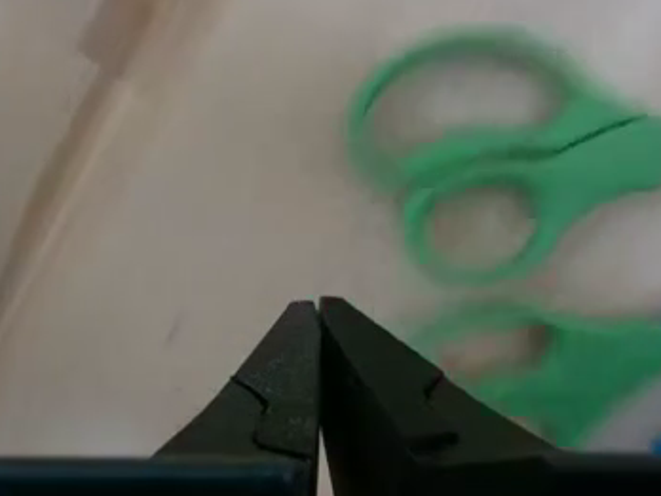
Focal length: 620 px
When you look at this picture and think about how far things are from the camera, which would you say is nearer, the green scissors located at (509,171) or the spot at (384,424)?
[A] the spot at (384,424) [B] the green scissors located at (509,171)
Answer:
A
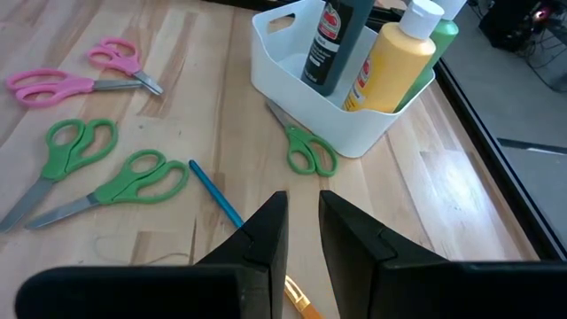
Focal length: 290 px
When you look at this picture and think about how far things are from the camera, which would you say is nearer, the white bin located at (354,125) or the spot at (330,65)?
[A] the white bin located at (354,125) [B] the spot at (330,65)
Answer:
A
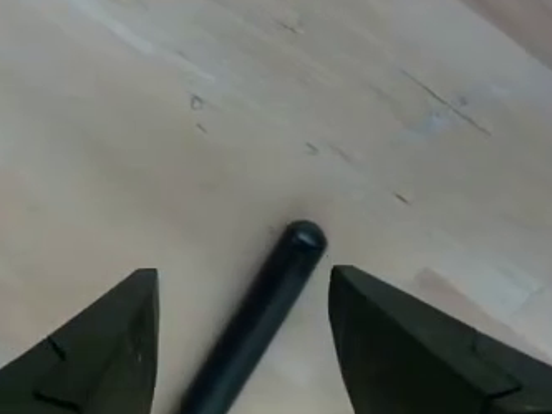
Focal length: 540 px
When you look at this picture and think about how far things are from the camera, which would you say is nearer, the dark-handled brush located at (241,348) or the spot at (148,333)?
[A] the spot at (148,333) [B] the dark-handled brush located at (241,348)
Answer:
A
